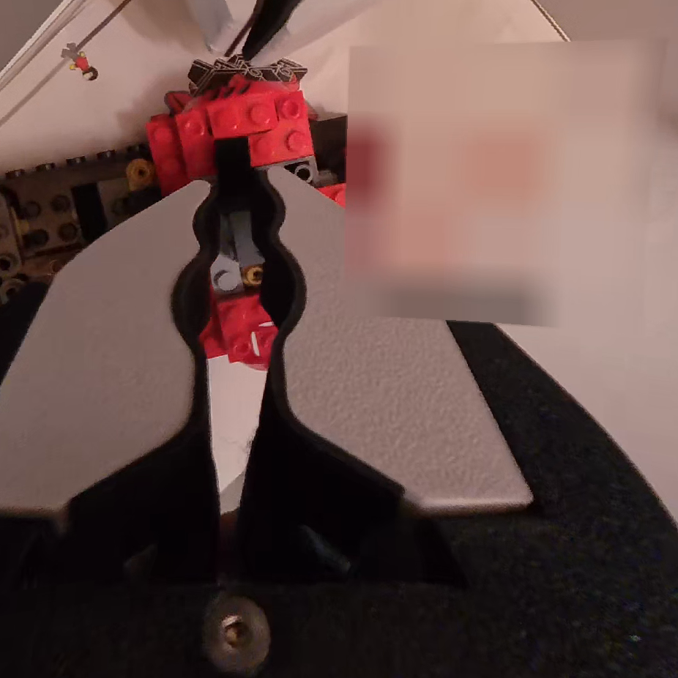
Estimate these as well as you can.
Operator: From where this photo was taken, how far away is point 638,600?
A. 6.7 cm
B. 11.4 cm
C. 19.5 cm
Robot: A. 6.7 cm
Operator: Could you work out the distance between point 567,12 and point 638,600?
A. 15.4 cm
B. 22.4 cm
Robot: A. 15.4 cm
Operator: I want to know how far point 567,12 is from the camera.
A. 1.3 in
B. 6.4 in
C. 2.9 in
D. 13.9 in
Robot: B. 6.4 in
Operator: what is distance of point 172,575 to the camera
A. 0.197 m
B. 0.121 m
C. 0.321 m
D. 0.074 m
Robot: A. 0.197 m
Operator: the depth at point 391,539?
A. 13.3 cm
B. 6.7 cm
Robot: B. 6.7 cm
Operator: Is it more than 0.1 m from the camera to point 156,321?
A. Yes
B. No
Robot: B. No
